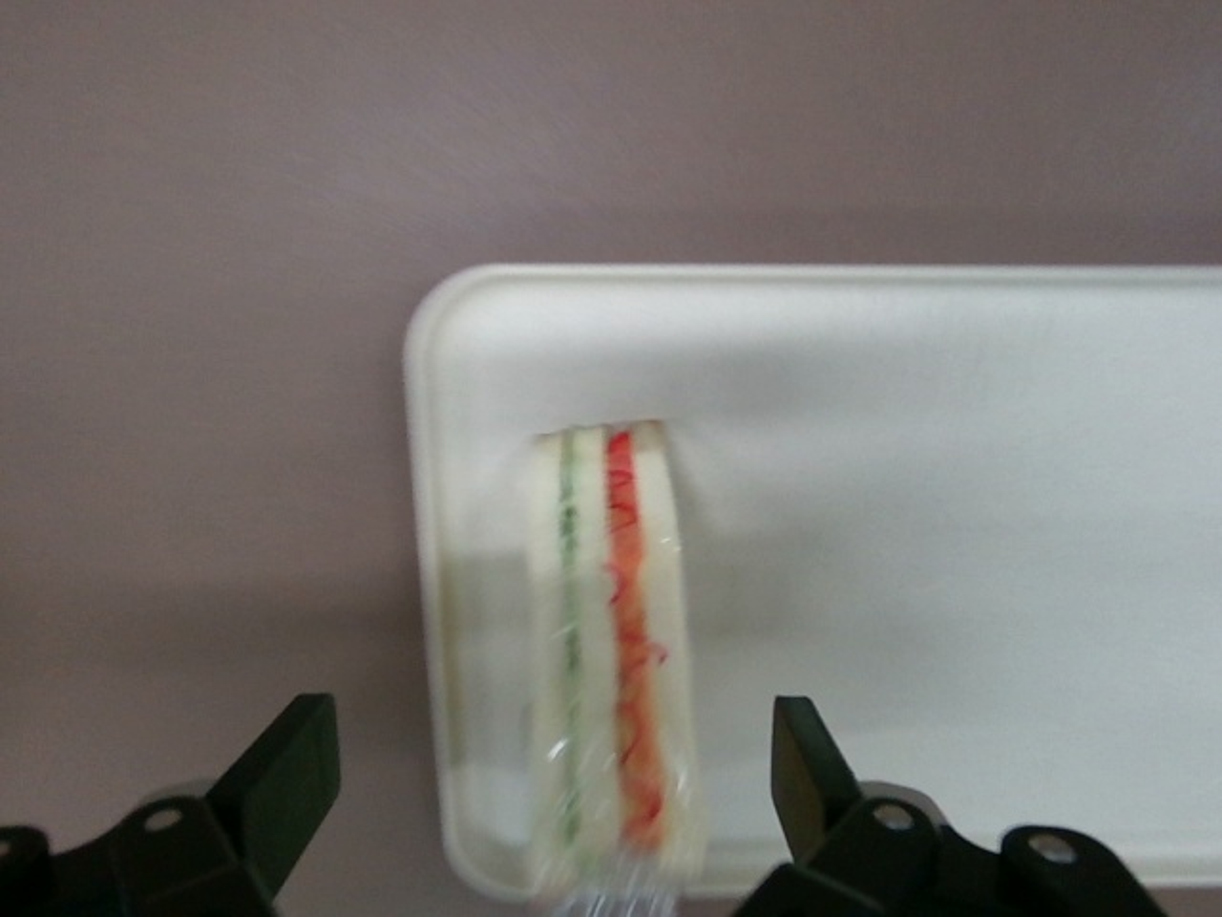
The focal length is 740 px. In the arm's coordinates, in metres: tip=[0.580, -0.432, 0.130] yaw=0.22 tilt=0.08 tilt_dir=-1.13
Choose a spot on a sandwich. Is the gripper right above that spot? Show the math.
Sandwich: pixel (615, 652)
Where the gripper would land: (573, 564)
Offset right in the picture: about 0.013 m
Offset up in the picture: about -0.021 m
Picture right, in the arm's axes = (cos(yaw), sin(yaw)) = (cos(0.22), sin(0.22)) = (0.976, 0.218)
Picture up, in the arm's axes = (-sin(yaw), cos(yaw)) = (-0.218, 0.976)
Move = offset right * picture right + offset up * picture up = 0.013 * (0.976, 0.218) + (-0.021) * (-0.218, 0.976) = (0.017, -0.018) m
New position = tip + move = (0.580, -0.432) + (0.017, -0.018) = (0.597, -0.450) m
Distance to move = sqrt(0.017^2 + (-0.018)^2) = 0.025 m
Lined up (within 0.02 m)? 0.025 >= 0.02, so no
